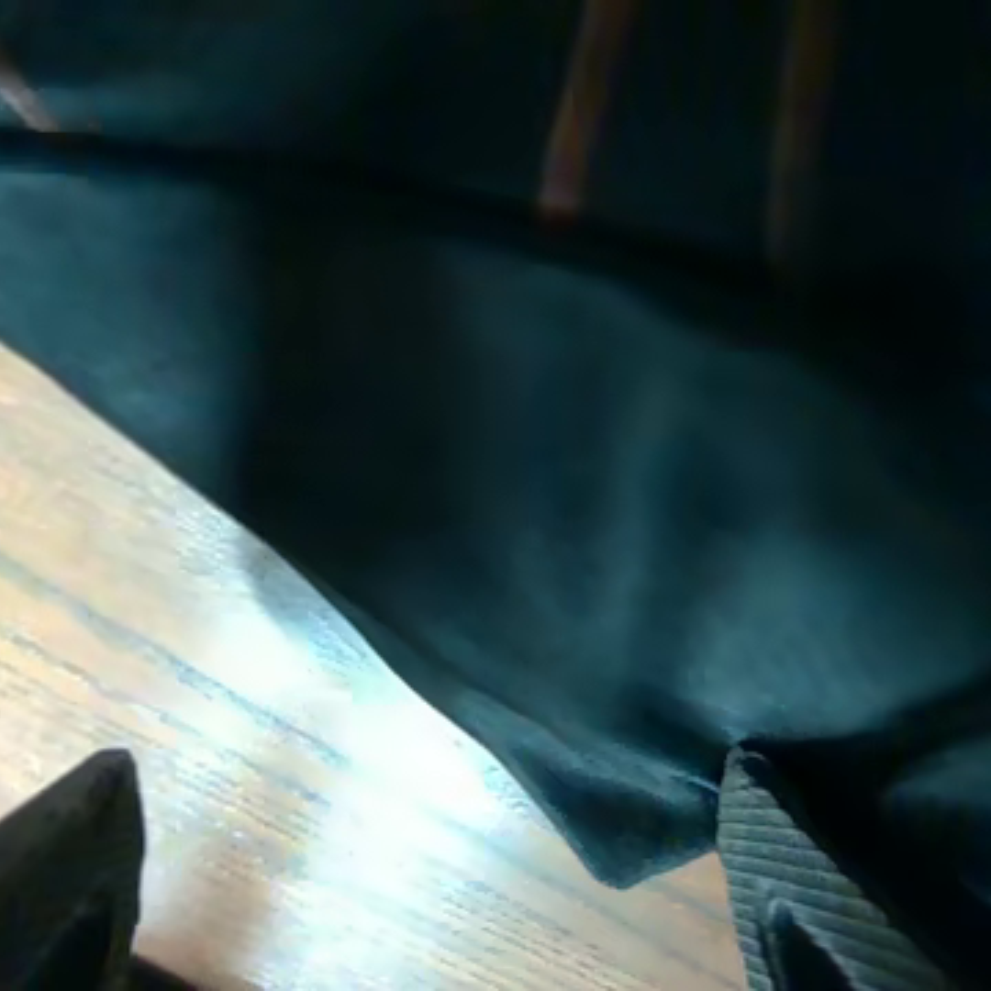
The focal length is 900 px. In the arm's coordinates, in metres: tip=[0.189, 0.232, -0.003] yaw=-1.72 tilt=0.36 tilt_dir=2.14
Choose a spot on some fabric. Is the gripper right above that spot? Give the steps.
Fabric: pixel (719, 339)
Spot straight below the gripper: (466, 708)
Gap right in the picture ≈ 0.019 m
Gap up in the picture ≈ 0.053 m
Picture right, in the arm's axes = (cos(yaw), sin(yaw)) = (cos(-1.72), sin(-1.72)) = (-0.149, -0.989)
Picture up, in the arm's axes = (-sin(yaw), cos(yaw)) = (0.989, -0.149)
Move = gap right × picture right + gap up × picture up = 0.019 × (-0.149, -0.989) + 0.053 × (0.989, -0.149) = (0.050, -0.027) m
Target = tip + move = (0.189, 0.232) + (0.050, -0.027) = (0.239, 0.205) m
Length of the move = √(0.050² + (-0.027)²) = 0.057 m
Lined up (within 0.02 m)? 0.057 ≥ 0.02, so no
